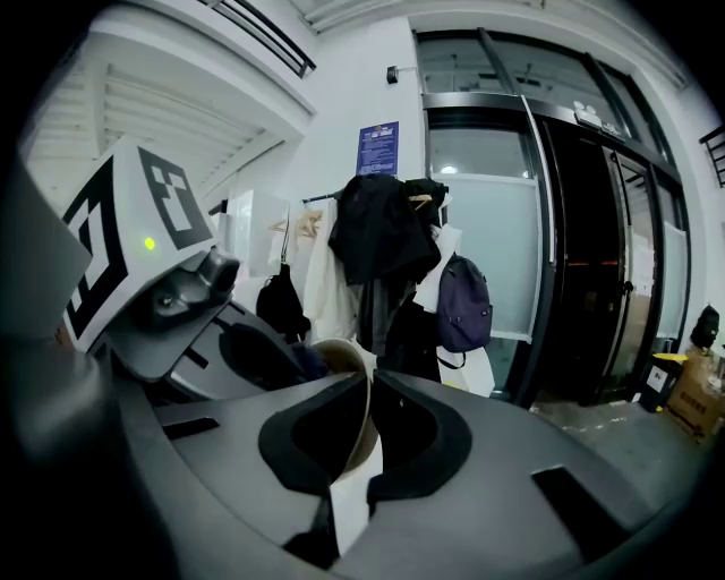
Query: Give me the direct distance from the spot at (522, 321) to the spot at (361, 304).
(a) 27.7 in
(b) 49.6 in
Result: b
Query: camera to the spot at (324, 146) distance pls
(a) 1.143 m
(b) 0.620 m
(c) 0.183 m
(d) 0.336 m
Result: a
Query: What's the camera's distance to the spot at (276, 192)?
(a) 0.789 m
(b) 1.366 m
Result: b
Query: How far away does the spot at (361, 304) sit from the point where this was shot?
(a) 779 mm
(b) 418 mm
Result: a
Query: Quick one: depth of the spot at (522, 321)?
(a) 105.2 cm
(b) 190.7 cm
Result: a
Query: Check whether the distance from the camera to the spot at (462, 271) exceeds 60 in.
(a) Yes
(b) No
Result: b
